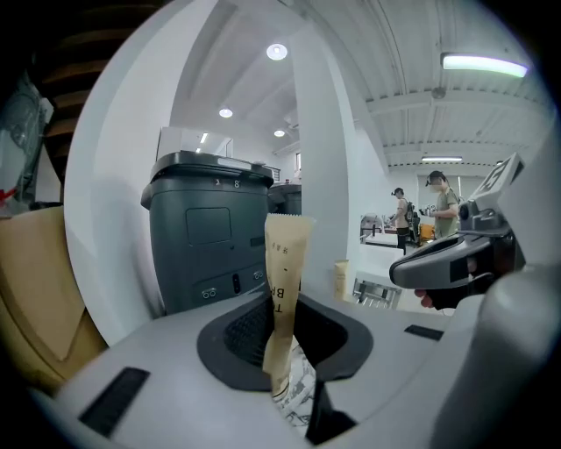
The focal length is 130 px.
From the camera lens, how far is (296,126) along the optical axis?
16.405ft

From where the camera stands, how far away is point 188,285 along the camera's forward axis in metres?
0.380

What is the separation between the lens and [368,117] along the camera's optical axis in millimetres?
1496

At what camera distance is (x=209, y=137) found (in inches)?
175.02

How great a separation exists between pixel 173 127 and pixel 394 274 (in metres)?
6.483

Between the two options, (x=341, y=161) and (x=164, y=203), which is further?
(x=341, y=161)

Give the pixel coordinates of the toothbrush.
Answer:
[286, 263]

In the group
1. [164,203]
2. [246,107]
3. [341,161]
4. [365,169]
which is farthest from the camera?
[365,169]

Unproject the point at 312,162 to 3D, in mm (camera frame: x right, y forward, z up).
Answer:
(156, 582, 301)

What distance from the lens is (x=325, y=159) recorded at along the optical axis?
1.734ft

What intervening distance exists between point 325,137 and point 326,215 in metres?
0.354

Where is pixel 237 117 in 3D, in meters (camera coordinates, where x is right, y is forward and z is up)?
(-1.685, 4.284, 4.321)

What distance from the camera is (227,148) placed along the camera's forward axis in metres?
5.081

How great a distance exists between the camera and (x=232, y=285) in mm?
494

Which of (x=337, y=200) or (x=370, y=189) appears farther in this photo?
(x=370, y=189)

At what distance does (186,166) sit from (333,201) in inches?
21.76

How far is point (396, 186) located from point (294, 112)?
15.531ft

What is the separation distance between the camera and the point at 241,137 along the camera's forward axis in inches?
199.80
